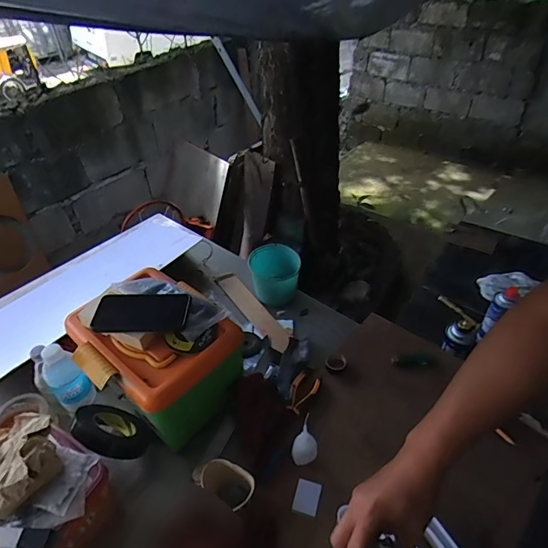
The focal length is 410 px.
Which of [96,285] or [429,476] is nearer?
[429,476]

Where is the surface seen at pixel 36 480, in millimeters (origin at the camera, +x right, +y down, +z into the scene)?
(-328, 286, 568)

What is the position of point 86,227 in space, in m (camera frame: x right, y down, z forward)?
(-0.876, -0.216, 1.920)

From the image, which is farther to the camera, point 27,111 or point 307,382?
point 27,111

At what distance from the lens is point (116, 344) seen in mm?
718

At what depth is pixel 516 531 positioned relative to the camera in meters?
0.621

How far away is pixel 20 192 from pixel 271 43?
3.722 feet

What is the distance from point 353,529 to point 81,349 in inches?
20.08

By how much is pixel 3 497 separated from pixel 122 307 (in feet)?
1.019

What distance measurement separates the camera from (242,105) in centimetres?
220.2

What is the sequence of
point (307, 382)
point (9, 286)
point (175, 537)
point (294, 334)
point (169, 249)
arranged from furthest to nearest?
point (9, 286) > point (169, 249) > point (294, 334) > point (307, 382) > point (175, 537)

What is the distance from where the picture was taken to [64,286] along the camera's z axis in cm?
103.9

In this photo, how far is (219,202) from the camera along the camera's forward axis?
1866 millimetres

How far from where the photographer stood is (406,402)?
79.9cm

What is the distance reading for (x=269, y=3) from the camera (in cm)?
96.7

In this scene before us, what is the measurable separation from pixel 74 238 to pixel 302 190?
1.063 metres

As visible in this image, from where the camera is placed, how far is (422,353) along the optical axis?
870 millimetres

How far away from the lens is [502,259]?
129.9cm

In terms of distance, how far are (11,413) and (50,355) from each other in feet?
0.657

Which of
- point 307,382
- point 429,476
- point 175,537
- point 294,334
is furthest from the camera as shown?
point 294,334

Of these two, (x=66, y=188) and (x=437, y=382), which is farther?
(x=66, y=188)

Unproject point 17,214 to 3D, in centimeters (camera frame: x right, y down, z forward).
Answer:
(-103.8, -24.2, 166.5)

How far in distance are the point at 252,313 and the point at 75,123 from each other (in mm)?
1268
